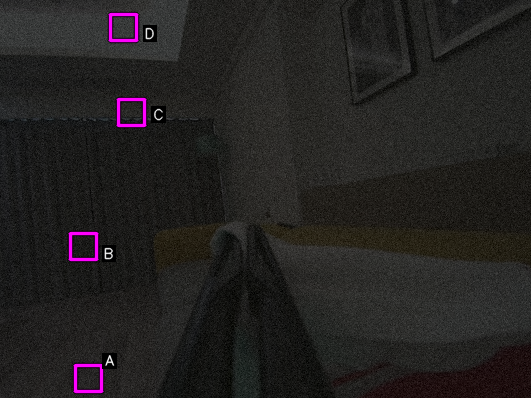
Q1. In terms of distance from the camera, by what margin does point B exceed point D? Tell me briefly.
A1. Roughly 0.70 m farther from the camera.

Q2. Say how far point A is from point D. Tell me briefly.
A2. approx 2.52 m

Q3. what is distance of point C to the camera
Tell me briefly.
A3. Roughly 3.14 m.

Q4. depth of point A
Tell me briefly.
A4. 1.26 m from the camera.

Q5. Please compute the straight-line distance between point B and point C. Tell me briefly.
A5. About 1.66 m apart.

